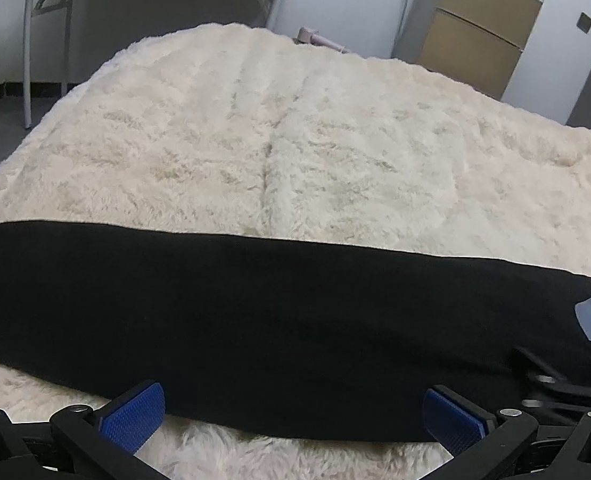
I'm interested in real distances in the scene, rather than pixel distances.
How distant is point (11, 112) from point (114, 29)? 57.7 cm
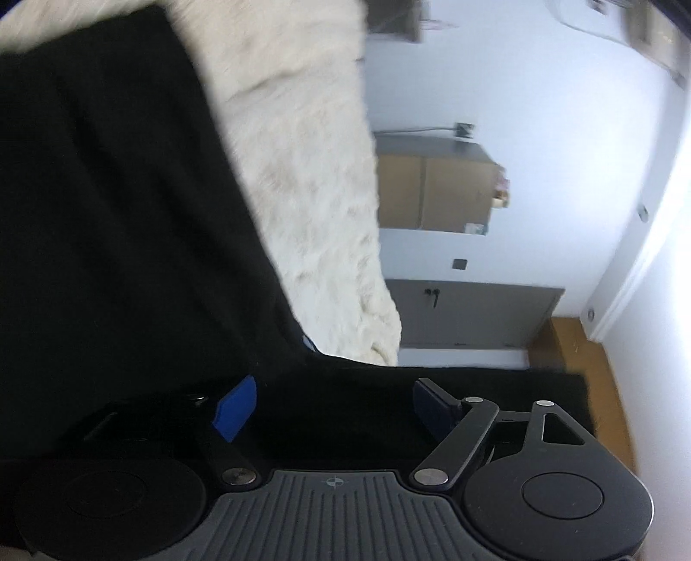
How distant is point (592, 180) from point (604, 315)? 108.0 cm
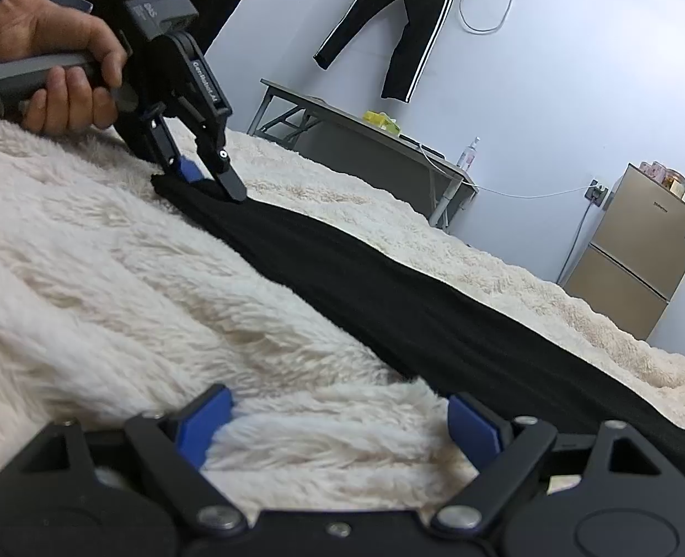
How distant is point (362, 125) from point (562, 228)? 92.0 cm
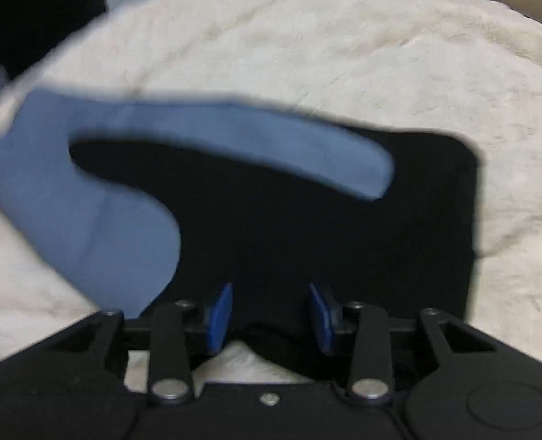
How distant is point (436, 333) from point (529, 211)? 19.8 cm
